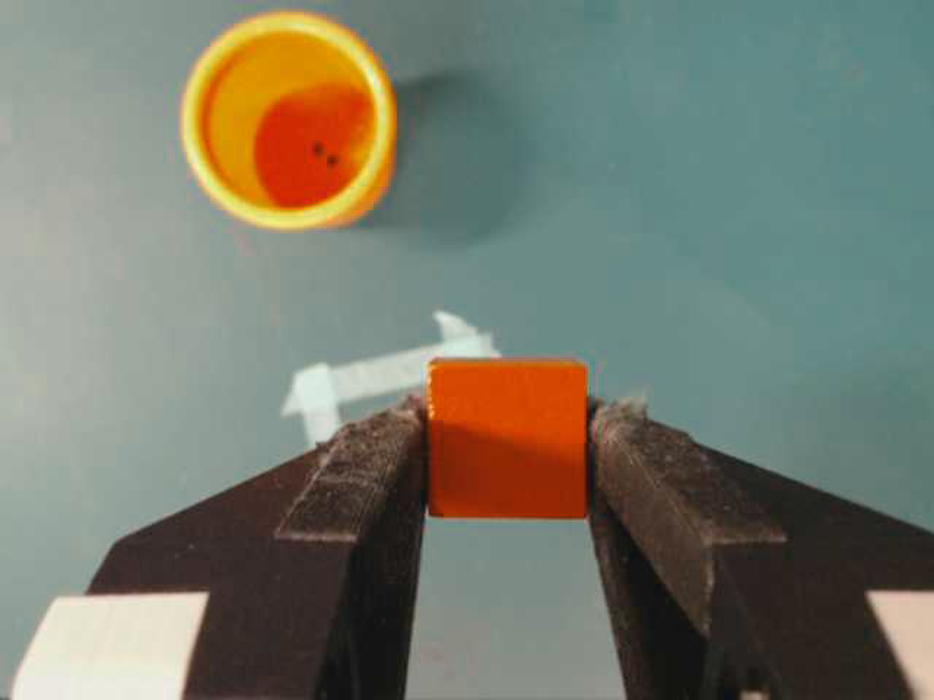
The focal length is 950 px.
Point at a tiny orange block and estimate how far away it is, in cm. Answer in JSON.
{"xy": [507, 419], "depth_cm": 13.5}
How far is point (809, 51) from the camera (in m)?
0.267
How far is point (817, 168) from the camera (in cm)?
27.0
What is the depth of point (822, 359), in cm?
27.5
